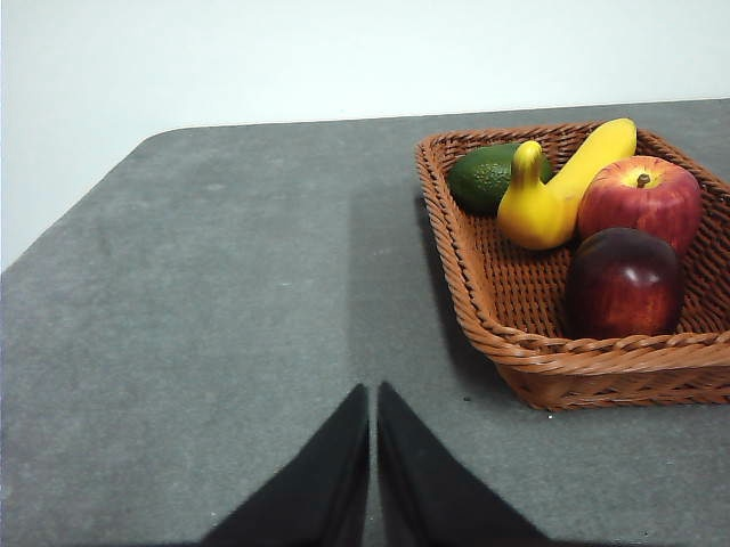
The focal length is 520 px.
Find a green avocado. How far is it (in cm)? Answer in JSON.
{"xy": [489, 173], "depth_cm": 40.0}
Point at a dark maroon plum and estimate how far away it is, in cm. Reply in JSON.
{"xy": [624, 282], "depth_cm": 25.6}
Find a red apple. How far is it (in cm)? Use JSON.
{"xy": [641, 199], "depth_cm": 30.5}
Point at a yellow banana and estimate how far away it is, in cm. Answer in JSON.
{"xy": [559, 184], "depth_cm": 36.1}
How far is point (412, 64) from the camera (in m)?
0.670
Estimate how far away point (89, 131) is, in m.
0.694
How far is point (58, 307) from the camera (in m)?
0.361
